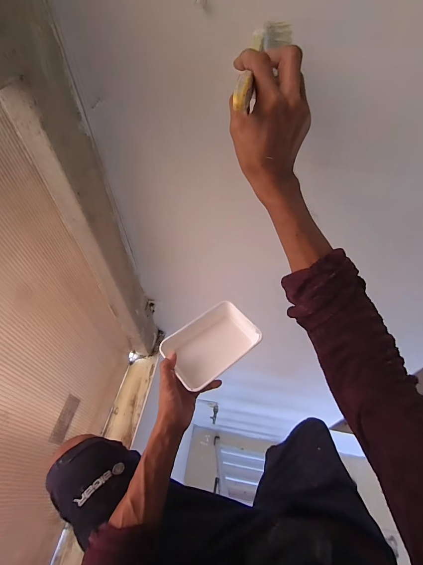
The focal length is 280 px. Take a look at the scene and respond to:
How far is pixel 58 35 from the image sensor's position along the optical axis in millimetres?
369

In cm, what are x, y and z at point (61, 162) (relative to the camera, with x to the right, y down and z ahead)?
(-22.3, -17.9, 41.6)

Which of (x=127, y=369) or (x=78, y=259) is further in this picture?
(x=127, y=369)

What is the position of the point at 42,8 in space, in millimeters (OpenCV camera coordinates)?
(-206, -333, 339)

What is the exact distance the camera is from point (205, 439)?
2184mm

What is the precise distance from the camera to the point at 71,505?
392mm

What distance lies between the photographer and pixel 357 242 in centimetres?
94.3

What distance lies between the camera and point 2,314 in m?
0.417

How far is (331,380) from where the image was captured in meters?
0.323

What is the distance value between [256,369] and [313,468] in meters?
0.934

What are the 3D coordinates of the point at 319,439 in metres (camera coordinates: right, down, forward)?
(0.290, 0.420, 0.747)

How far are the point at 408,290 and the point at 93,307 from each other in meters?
0.904

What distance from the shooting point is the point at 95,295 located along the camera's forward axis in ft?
2.117

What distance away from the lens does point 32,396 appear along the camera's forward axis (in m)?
0.501

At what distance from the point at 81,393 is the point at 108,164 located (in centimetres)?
52.6

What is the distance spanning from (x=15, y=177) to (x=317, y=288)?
0.441 meters

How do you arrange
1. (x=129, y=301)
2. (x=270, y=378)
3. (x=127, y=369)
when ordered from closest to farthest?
(x=129, y=301) → (x=127, y=369) → (x=270, y=378)

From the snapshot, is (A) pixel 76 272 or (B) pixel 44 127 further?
(A) pixel 76 272

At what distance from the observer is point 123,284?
26.66 inches

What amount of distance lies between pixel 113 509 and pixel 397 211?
976 mm

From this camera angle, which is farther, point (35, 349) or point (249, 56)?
point (35, 349)

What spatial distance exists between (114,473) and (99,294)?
37.0 centimetres

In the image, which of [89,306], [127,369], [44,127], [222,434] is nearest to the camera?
[44,127]
